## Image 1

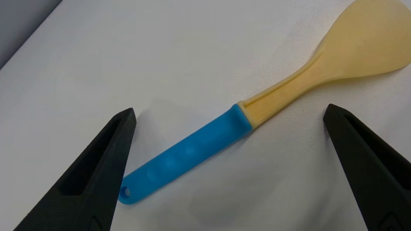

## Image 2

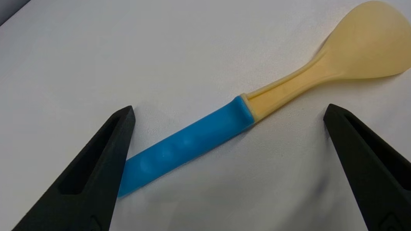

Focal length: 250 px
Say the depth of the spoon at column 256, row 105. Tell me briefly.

It's about 110 mm away.

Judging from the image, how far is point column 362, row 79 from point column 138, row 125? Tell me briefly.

~106 mm

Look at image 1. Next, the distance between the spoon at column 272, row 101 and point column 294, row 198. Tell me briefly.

roughly 46 mm

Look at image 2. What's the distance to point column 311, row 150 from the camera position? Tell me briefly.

Estimated at 110 mm.

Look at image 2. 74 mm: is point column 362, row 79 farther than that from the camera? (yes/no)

yes

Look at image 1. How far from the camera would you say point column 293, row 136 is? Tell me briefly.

It's roughly 116 mm from the lens.

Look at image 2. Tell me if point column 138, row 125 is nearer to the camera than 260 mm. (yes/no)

yes

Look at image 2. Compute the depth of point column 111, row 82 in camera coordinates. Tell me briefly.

Somewhere near 118 mm.

